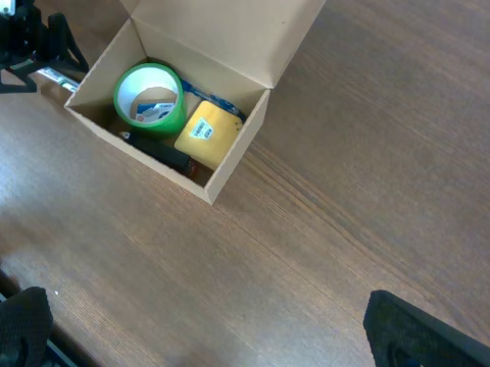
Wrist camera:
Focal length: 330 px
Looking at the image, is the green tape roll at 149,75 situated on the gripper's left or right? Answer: left
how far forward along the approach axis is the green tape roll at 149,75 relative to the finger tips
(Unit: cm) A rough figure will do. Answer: 39 centimetres
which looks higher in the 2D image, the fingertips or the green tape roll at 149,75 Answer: the green tape roll at 149,75
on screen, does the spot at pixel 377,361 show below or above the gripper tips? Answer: below
